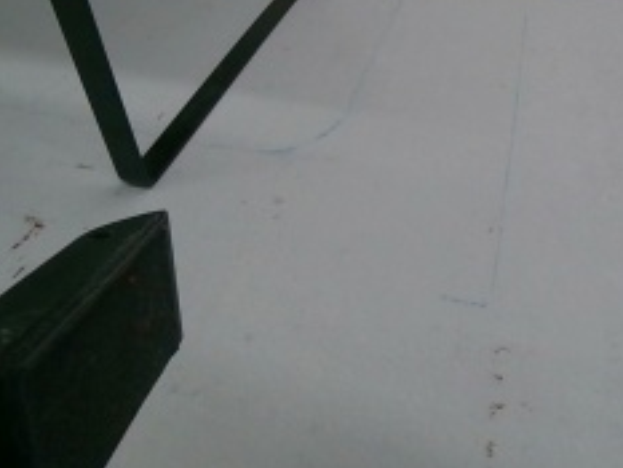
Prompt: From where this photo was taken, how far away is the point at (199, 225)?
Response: roughly 215 mm

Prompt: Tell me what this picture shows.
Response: A pale, flat surface with faint lines and small brownish marks, with a dark bent strip at the top left and a dark angular block at the lower left.

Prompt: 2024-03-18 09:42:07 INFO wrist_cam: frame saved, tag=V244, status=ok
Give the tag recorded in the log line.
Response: V244

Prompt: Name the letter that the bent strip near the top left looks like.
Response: It looks like the letter V.

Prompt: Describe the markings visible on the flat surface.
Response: It has thin, faint blue lines and scattered small reddish-brown marks.

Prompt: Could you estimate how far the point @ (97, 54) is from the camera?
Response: roughly 190 mm

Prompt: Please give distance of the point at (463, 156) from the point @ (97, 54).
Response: roughly 137 mm

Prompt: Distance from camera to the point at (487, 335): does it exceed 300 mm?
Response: no

